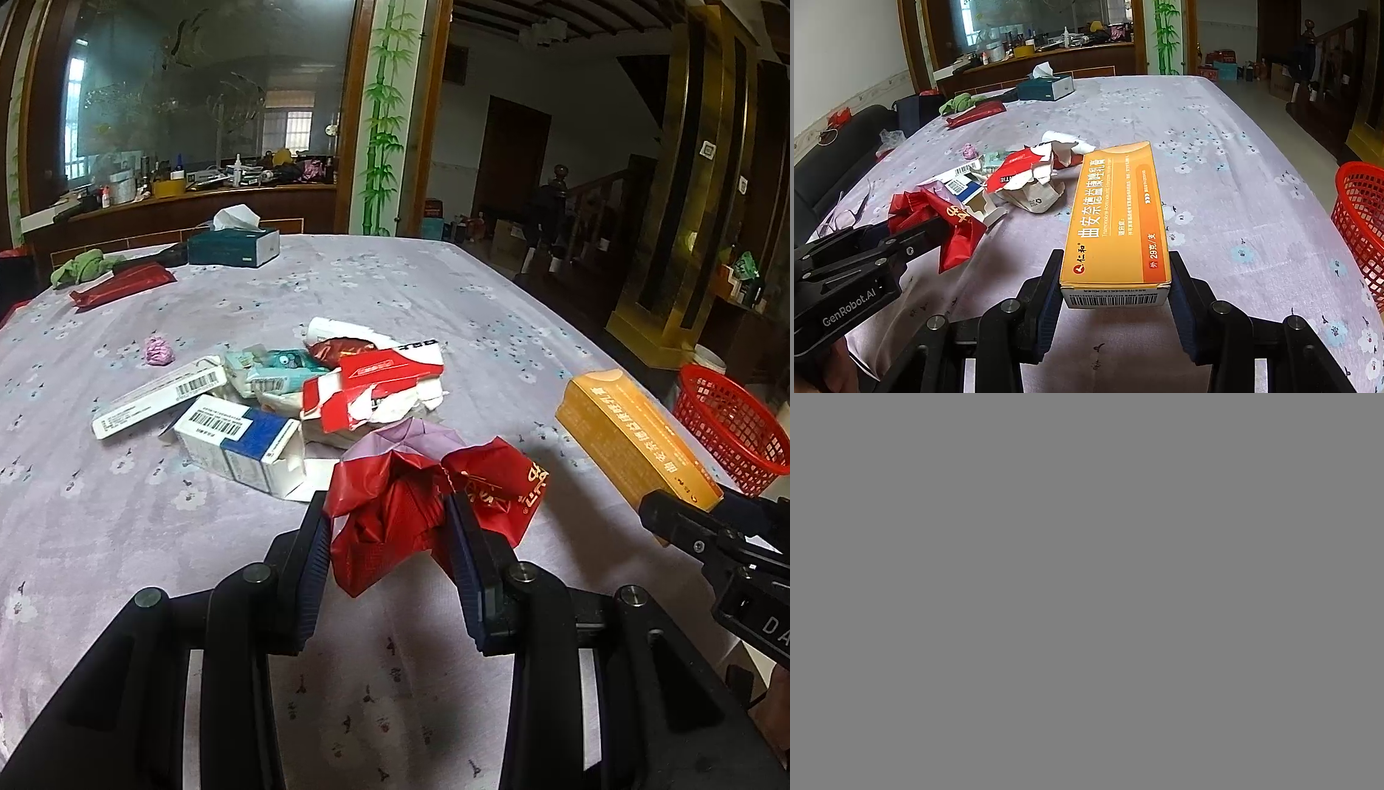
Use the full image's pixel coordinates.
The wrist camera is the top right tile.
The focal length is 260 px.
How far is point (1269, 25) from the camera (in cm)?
329.7
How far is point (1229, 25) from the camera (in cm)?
353.5
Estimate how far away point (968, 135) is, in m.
0.518
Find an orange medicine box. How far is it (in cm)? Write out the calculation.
Position in the image: (1119, 219)
Opposite edges: (1068, 232), (1163, 222)
Size in pixels = √((1163 - 1068)² + (232 - 222)²) = 96 px
Actual size ≈ 4.5 cm
Depth = focal length · actual size / size in pixels = 260 · 4.5 / 96 = 12.2 cm
